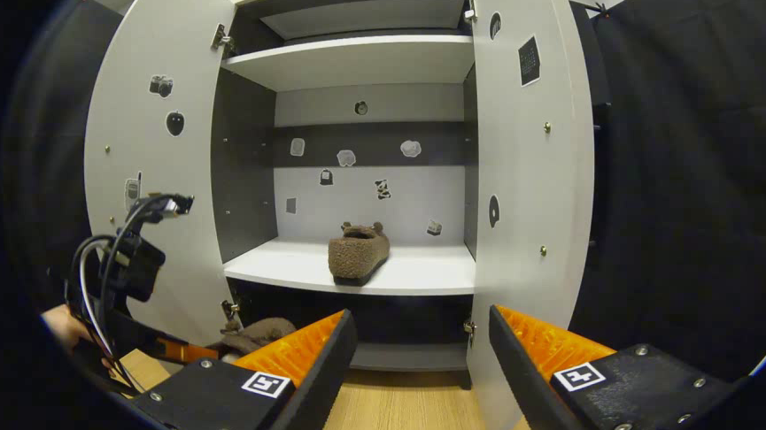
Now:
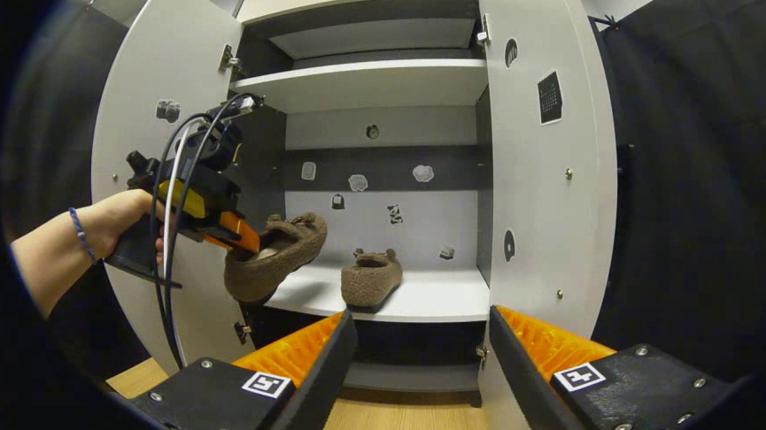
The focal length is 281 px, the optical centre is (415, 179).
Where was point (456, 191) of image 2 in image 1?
[443, 166]
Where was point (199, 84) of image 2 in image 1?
[192, 61]
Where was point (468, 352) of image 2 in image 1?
[456, 329]
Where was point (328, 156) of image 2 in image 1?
[316, 132]
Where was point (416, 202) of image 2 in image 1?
[404, 177]
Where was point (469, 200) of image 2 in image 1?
[456, 175]
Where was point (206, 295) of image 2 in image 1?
[193, 272]
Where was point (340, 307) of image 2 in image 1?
[328, 281]
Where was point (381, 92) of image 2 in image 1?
[369, 69]
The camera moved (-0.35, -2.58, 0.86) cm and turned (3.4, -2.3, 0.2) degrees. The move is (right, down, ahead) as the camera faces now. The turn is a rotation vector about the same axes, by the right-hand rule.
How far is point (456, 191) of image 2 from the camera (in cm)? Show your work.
In image 1: (443, 166)
Lens distortion: small
Without the rotation = (443, 166) rotated by (-3.4, 2.3, -0.2) degrees = (454, 183)
Shift in y = 183 - 191 = -8 px, too small to triangulate
Depth ≈ 68.4 cm
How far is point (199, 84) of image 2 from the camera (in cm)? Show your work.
In image 1: (192, 61)
Lens distortion: too large to triangulate
Depth ≈ 33.7 cm
